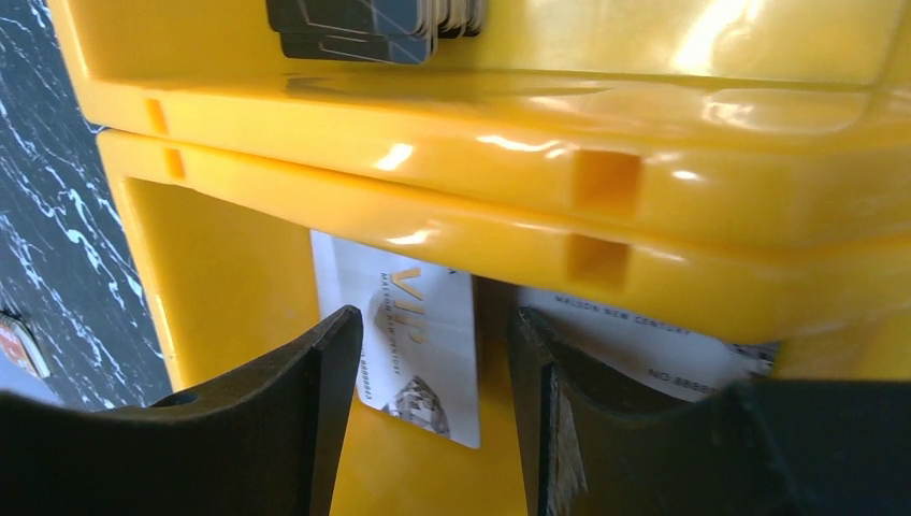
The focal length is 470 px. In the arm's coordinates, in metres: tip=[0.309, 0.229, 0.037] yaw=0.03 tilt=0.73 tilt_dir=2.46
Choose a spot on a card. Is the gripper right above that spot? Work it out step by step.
Card: at (413, 296)
Spot straight below the gripper: (431, 317)
Offset right in the image ≈ -0.003 m
Offset up in the image ≈ 0.008 m
Image right, in the arm's axes = (cos(yaw), sin(yaw)) = (cos(0.03), sin(0.03)) = (1.000, 0.030)
Image up, in the arm's axes = (-sin(yaw), cos(yaw)) = (-0.030, 1.000)
Move = offset right × image right + offset up × image up = -0.003 × (1.000, 0.030) + 0.008 × (-0.030, 1.000) = (-0.003, 0.008) m
New position = tip + move = (0.309, 0.229) + (-0.003, 0.008) = (0.306, 0.237) m
Distance to move = √((-0.003)² + 0.008²) = 0.009 m
Lined up (within 0.02 m)? 0.009 < 0.02, so yes
